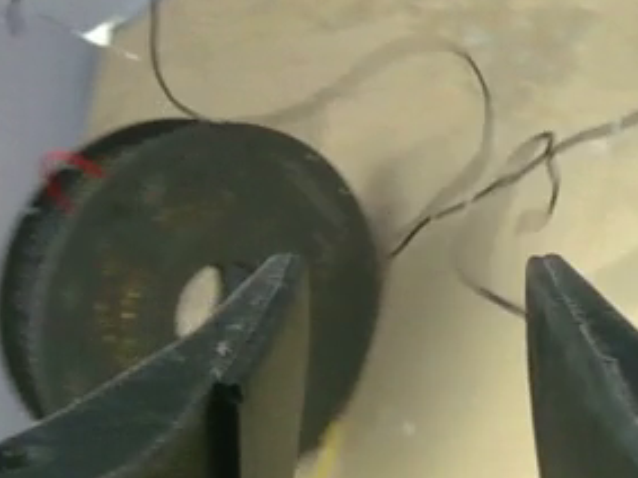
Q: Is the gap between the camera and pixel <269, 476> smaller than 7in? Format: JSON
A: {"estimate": true}
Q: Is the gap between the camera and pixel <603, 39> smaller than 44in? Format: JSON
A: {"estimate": true}
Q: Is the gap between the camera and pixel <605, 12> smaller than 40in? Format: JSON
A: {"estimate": true}
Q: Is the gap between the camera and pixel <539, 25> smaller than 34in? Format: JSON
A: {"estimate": true}
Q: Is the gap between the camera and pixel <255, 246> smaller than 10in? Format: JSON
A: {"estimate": false}
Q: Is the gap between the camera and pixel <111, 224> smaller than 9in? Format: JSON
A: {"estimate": false}
